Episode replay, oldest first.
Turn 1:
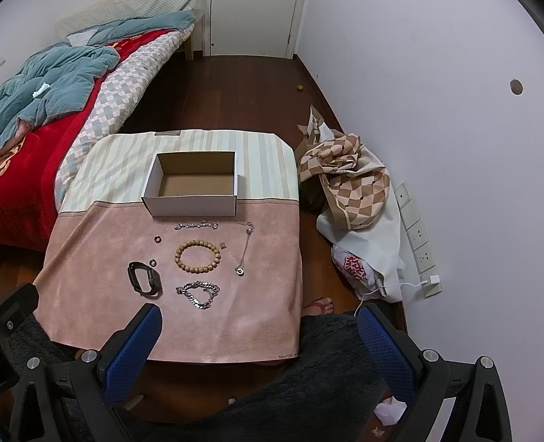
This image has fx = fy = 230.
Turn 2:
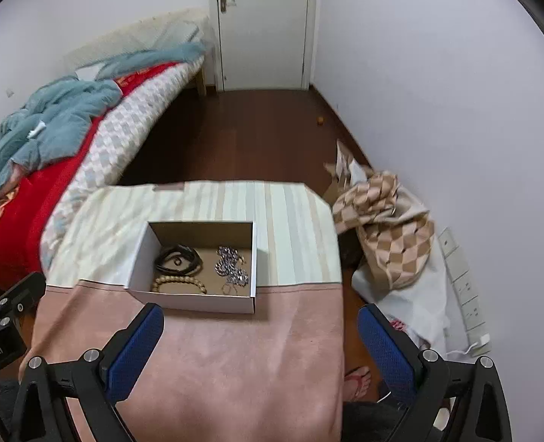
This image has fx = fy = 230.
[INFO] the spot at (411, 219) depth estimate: 686 mm
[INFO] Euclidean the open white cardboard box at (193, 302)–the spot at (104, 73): 2183 mm
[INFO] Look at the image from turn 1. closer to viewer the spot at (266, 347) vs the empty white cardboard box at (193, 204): the spot at (266, 347)
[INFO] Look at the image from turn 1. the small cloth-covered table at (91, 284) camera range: 346 mm
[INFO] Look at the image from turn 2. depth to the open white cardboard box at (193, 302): 289 mm
